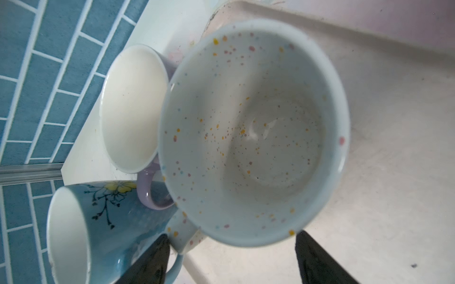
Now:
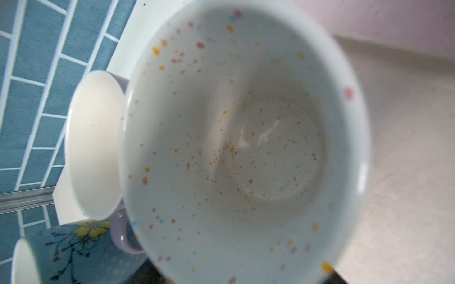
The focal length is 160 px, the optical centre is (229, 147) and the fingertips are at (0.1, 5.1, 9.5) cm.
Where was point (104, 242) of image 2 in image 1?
[131, 198]
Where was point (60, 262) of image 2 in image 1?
[98, 207]
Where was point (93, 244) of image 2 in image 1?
[122, 198]
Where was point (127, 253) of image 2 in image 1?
[149, 209]
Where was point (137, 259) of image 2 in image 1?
[156, 216]
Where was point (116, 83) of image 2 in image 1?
[157, 57]
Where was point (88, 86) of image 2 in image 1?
[125, 58]
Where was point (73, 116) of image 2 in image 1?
[108, 84]
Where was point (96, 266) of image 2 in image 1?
[125, 215]
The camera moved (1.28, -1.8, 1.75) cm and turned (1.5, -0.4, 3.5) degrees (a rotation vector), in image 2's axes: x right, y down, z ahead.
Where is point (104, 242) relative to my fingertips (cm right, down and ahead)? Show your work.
In image 1: (131, 198)
Lens distortion: small
Corrected for the turn = (131, 198) rotated by (-1.5, 0.4, -3.5) degrees = (135, 208)
Parallax in y = 208 - 242 = -34 px
Pixels from centre = 208 - 147 = 61 px
Depth = (focal length * move down - pixels from centre * move ahead) / parallax = (160 * (-1.8) - 61 * 1.75) / (-34) = (-288 - 106.75) / (-34) = -394.75 / (-34) = 11.6 cm
Right of the camera: about -9.1 cm
Down from the camera: about 6.5 cm
From the fingertips = (right, down, depth) - fingertips = (-9.1, 6.5, 11.6) - (0.1, 5.1, 9.5) = (-9.2, 1.4, 2.1) cm
If I closed now, would that point be between the fingertips? no
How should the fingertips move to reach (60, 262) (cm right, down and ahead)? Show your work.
In image 1: (98, 207)
Lens distortion: small
Corrected for the turn = (98, 207) rotated by (-1.5, 0.4, -3.5) degrees = (102, 219)
Parallax in y = 219 - 262 = -43 px
Pixels from centre = 219 - 147 = 72 px
Depth = (focal length * move down - pixels from centre * move ahead) / parallax = (160 * (-1.8) - 72 * 1.75) / (-43) = (-288 - 126) / (-43) = -414 / (-43) = 9.6 cm
Right of the camera: about -10.2 cm
Down from the camera: about 6.5 cm
From the fingertips = (right, down, depth) - fingertips = (-10.2, 6.5, 9.6) - (0.1, 5.1, 9.5) = (-10.3, 1.4, 0.1) cm
If I closed now, would that point be between the fingertips? no
